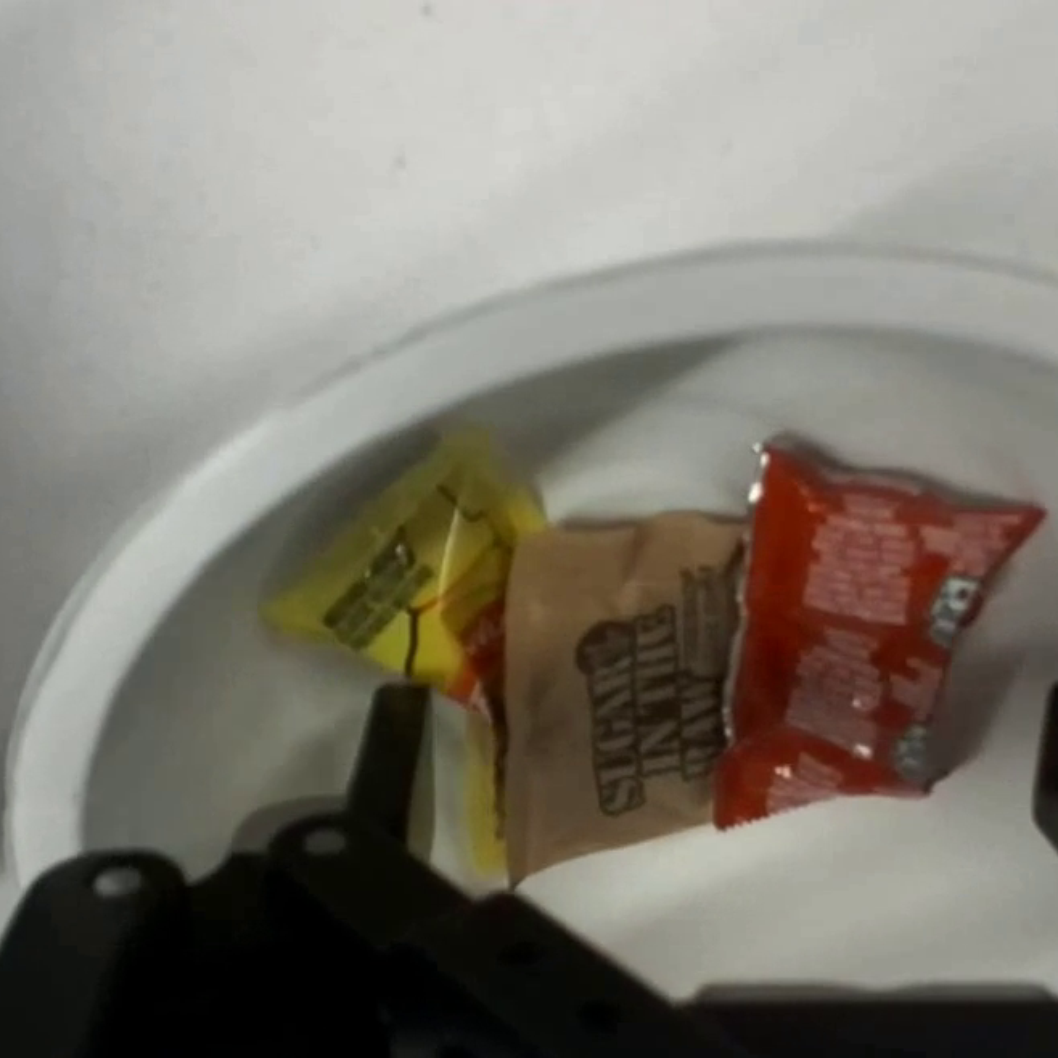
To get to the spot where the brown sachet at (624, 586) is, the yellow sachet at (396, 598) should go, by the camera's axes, 0.031 m to the right, 0.002 m up and 0.009 m forward.
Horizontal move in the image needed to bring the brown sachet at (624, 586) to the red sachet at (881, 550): right.
